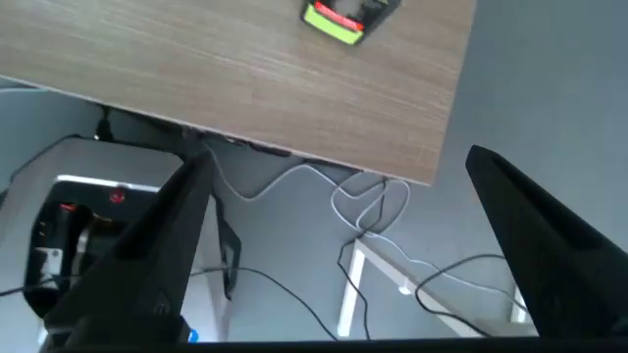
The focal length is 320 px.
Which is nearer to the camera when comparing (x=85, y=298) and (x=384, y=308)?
(x=85, y=298)

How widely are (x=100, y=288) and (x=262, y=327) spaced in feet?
3.51

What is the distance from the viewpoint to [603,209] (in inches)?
52.45

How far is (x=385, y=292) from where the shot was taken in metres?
1.11

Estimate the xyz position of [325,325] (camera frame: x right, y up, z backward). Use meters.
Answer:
(0.039, -0.499, -1.059)

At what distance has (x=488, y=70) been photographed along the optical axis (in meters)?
1.17

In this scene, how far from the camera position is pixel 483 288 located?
4.003 feet

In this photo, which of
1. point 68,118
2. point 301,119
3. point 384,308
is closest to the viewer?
point 301,119

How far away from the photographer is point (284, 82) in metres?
0.31

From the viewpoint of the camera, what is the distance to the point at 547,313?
8.0cm

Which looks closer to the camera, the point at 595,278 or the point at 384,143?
the point at 595,278

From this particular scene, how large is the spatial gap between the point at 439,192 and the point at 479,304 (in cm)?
47.4

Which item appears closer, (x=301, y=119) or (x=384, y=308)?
(x=301, y=119)

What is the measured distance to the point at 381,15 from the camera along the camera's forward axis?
0.26 metres

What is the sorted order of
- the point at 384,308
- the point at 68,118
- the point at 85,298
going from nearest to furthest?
the point at 85,298 < the point at 68,118 < the point at 384,308

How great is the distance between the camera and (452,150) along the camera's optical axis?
3.814ft

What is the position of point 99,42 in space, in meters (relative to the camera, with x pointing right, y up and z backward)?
(-0.183, 0.113, -0.272)

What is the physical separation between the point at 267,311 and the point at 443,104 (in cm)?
89.4

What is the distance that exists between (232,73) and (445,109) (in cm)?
23.2

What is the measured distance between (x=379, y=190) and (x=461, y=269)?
0.46 metres

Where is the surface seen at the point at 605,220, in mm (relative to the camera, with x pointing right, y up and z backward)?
(1230, -192, -1340)

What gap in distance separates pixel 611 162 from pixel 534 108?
17.69 inches

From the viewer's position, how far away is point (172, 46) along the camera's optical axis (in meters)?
0.28
